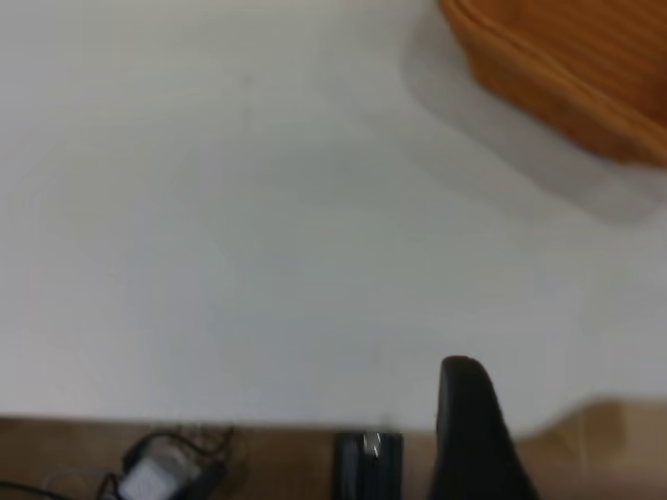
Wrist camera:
**Question:** Say the depth of pixel (332,134). [cm] Tell me briefly.
**Answer:** The camera is separated from pixel (332,134) by 44.8 cm.

**Question:** What is the depth value of pixel (59,47) (cm)? Tell me briefly.
**Answer:** From where the picture was taken, pixel (59,47) is about 46.7 cm away.

**Question:** Find the depth of pixel (229,290). [cm] Tell me briefly.
**Answer:** The camera is separated from pixel (229,290) by 42.3 cm.

**Question:** the depth at pixel (639,248) (cm)? Tell me briefly.
**Answer:** The camera is separated from pixel (639,248) by 42.7 cm.

**Question:** Compute the depth of pixel (202,76) in camera coordinates. [cm] Tell me briefly.
**Answer:** Seen from the camera, pixel (202,76) lies at a depth of 46.0 cm.

**Question:** camera to pixel (338,326) distance pls
[cm] Tell me briefly.
**Answer:** The estimated depth of pixel (338,326) from the camera is 41.6 cm.

